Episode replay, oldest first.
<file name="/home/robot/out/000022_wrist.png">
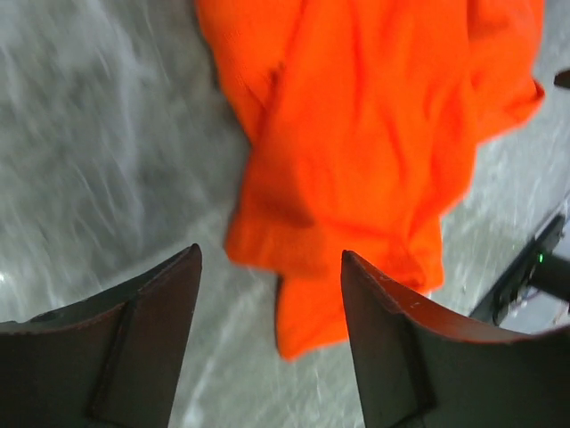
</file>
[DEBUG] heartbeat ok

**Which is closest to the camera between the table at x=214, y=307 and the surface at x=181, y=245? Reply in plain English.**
I'd say the surface at x=181, y=245.

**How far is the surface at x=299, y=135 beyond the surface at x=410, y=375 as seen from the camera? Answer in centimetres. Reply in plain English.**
Approximately 9.3cm.

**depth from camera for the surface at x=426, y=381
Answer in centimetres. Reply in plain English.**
Around 6.1cm.

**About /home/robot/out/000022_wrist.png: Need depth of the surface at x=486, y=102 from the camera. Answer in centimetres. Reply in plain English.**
Estimated at 21.4cm.

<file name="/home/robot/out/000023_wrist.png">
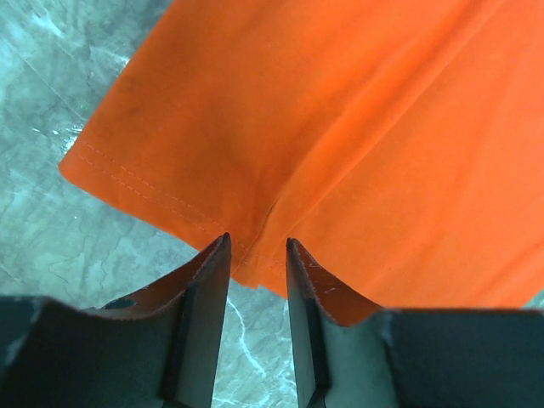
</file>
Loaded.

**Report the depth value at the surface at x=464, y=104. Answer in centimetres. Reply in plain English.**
Roughly 18.5cm.

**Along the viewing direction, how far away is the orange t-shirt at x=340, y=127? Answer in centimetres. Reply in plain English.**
I'd say 16.7cm.

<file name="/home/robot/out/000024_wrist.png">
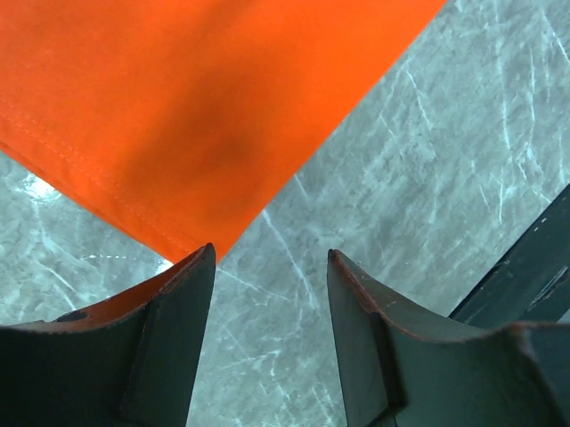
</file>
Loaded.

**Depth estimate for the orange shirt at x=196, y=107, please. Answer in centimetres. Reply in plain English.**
Approximately 19.8cm.

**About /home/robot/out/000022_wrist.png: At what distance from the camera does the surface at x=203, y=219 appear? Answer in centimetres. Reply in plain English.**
16.4cm from the camera.

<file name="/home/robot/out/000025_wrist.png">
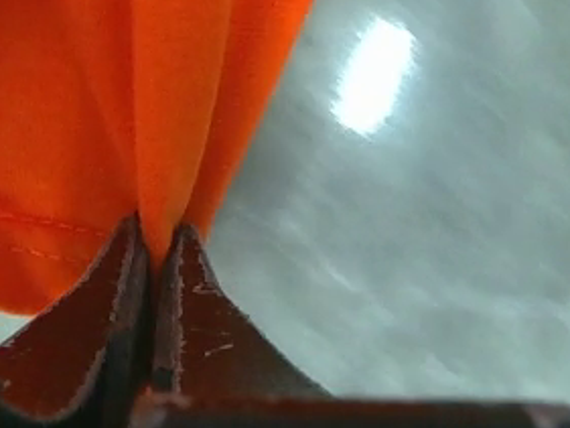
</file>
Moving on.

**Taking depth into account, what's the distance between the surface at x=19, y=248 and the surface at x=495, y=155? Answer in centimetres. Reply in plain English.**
Approximately 9.2cm.

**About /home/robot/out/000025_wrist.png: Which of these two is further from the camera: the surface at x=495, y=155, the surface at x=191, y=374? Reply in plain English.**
The surface at x=495, y=155 sits farther back.

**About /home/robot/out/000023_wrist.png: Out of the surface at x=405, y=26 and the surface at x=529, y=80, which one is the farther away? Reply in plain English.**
The surface at x=529, y=80 is more distant.

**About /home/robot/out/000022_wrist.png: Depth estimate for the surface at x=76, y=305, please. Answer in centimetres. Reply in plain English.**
It's 8.4cm away.

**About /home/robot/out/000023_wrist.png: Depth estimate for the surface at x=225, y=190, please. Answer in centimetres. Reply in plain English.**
It's 16.7cm away.

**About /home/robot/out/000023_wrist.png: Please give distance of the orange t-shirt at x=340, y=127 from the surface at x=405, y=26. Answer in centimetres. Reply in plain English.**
~5.4cm

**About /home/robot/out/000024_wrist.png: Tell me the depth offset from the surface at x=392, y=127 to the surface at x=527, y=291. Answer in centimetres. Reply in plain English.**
It's 9.1cm farther away.

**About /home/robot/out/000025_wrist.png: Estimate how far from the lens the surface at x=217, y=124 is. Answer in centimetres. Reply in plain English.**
It's about 13.9cm away.

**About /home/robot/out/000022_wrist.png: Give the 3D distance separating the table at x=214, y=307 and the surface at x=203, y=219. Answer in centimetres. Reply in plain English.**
Estimated: 5.3cm.

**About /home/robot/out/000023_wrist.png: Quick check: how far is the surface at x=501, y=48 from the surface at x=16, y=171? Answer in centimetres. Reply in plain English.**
Roughly 24.6cm.

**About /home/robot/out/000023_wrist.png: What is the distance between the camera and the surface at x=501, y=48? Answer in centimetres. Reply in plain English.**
Estimated at 17.6cm.

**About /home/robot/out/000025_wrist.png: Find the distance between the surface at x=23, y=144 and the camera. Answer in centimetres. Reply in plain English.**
That's 14.0cm.

